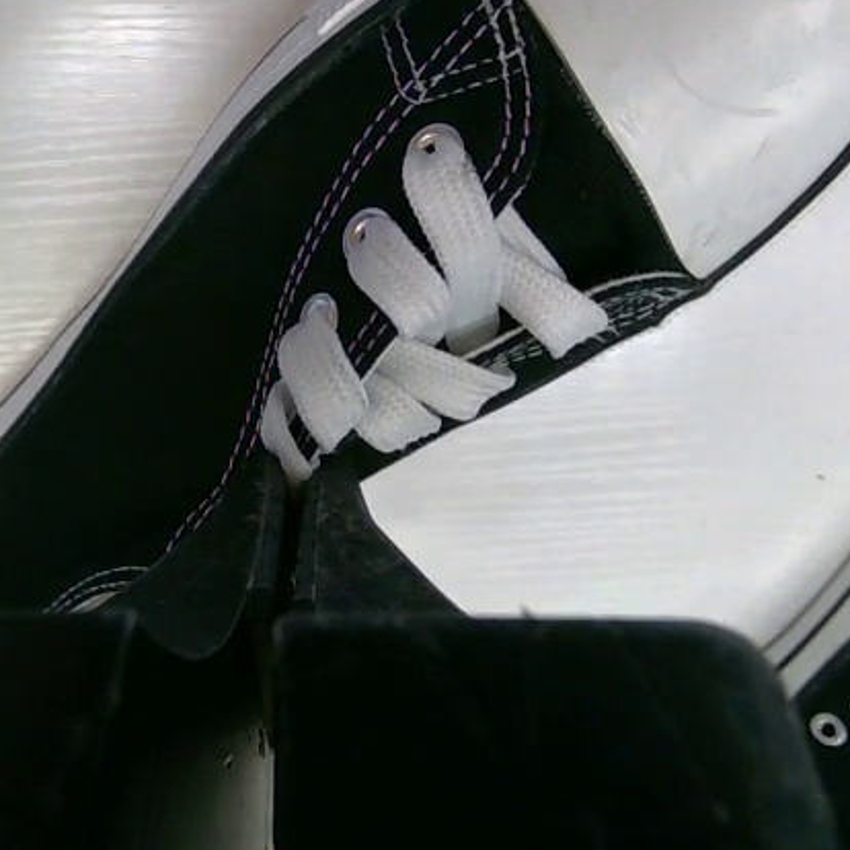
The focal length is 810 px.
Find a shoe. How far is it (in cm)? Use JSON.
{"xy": [567, 99], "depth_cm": 15.0}
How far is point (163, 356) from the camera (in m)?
0.191
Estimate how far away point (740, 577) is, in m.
0.264
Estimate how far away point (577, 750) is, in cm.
3.1
